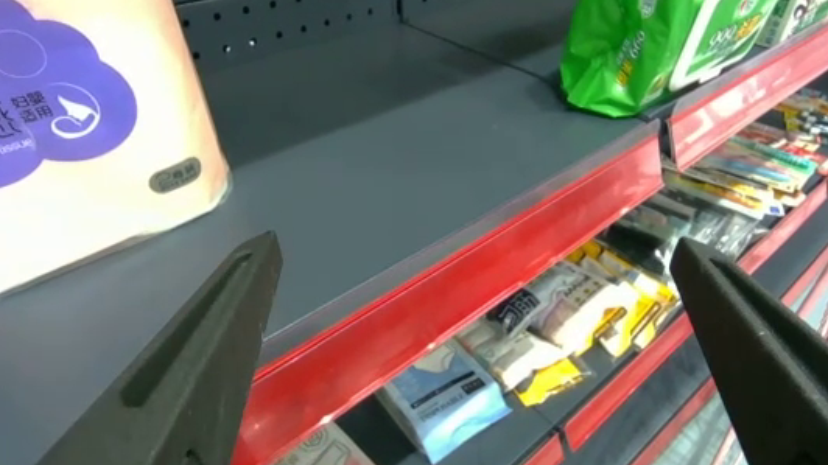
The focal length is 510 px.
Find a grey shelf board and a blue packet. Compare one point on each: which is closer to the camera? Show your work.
Grey shelf board: at (399, 142), depth ≈ 33.9 cm
Blue packet: at (444, 400), depth ≈ 61.3 cm
Comparison: 33.9 < 61.3
Closer: grey shelf board
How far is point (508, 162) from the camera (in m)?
0.32
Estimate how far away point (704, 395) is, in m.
1.11
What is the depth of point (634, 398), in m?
1.07
